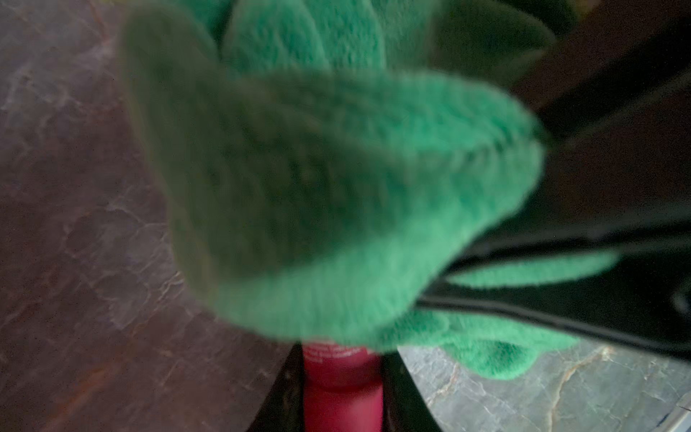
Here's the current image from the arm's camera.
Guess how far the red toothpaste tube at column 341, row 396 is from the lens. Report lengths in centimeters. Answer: 7.3
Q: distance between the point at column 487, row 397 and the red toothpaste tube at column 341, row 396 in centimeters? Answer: 8.7
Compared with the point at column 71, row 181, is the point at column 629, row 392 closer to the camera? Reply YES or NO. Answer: NO
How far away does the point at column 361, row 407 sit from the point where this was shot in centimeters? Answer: 7.3
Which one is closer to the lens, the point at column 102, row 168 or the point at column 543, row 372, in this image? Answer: point at column 102, row 168
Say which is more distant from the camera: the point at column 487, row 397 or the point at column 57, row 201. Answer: point at column 487, row 397
